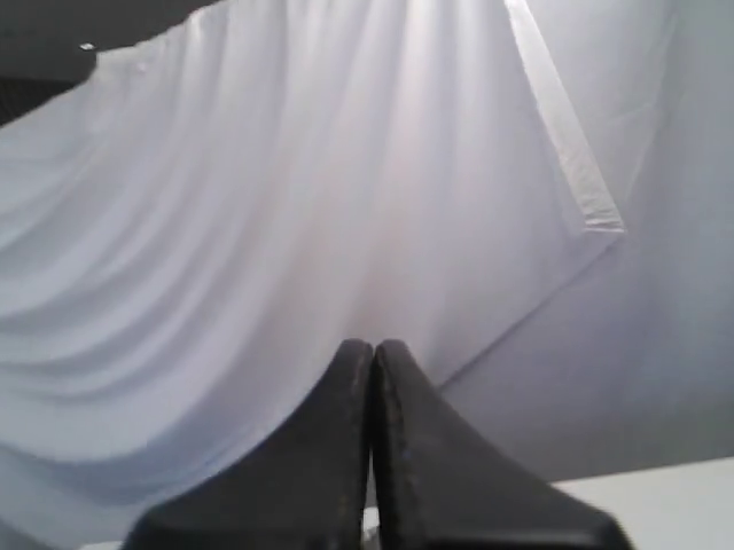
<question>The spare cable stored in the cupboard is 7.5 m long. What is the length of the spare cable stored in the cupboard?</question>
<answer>The spare cable is 7.5 m long.</answer>
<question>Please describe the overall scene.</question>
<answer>A large, pale sheet of fabric hangs in soft folds across most of the view, with a plain greyish surface to its right. Two dark gripper fingers meet near the bottom centre, and a pale flat surface is partly visible at the lower right.</answer>
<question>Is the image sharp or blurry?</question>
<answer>Somewhat blurry</answer>
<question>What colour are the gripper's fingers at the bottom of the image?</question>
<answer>Black or very dark grey</answer>
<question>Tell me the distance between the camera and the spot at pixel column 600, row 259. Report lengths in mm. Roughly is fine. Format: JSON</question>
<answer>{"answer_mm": 1089}</answer>
